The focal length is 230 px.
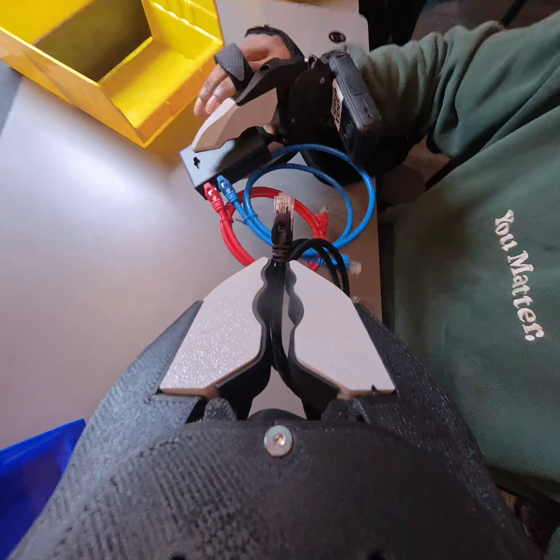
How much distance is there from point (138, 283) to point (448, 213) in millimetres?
398

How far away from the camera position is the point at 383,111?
0.336 m

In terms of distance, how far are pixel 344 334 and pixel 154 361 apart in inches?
2.40

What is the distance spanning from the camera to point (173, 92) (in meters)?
0.324

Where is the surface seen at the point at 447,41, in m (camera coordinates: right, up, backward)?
(0.221, 0.314, -0.310)

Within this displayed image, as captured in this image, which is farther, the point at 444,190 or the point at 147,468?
the point at 444,190

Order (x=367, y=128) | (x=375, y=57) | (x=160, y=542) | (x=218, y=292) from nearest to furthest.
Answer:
(x=160, y=542) < (x=218, y=292) < (x=367, y=128) < (x=375, y=57)

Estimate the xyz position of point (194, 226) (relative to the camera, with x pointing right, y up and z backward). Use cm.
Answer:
(-12.2, 7.7, -33.5)

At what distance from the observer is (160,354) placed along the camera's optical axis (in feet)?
0.239

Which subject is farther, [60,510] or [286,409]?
[286,409]

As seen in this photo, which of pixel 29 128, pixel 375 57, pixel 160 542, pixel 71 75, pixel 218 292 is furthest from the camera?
pixel 29 128

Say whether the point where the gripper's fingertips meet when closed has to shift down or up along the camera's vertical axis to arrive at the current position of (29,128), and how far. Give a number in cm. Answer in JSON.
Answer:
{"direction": "up", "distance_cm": 21.4}

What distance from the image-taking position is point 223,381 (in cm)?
6.5

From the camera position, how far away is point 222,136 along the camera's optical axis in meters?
0.215

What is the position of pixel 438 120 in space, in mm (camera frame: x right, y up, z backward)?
(231, 232, -342)

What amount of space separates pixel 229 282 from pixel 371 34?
1157mm

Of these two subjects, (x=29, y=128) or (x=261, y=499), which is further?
(x=29, y=128)

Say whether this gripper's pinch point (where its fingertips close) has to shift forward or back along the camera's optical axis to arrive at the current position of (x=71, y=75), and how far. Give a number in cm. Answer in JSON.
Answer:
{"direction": "forward", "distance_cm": 12.2}

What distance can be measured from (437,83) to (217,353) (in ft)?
1.482

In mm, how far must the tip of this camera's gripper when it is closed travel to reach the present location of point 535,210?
246

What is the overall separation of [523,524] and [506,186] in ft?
4.645

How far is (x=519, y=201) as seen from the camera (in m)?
0.224

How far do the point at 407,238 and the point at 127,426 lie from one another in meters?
0.356

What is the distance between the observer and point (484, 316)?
0.233m

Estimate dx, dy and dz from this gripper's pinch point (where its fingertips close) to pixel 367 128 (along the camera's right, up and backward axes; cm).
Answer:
(7.6, 12.1, -5.7)

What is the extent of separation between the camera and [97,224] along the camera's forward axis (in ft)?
1.055

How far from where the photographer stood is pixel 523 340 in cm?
20.3
